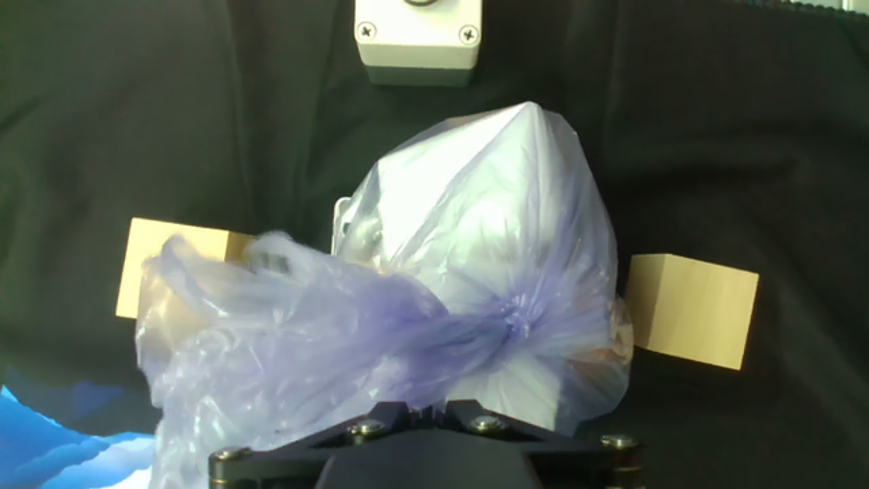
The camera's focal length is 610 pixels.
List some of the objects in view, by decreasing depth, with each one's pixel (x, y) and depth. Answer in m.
1. wooden block: [145, 238]; 0.370 m
2. wooden block: [678, 306]; 0.369 m
3. white control box: [399, 42]; 0.351 m

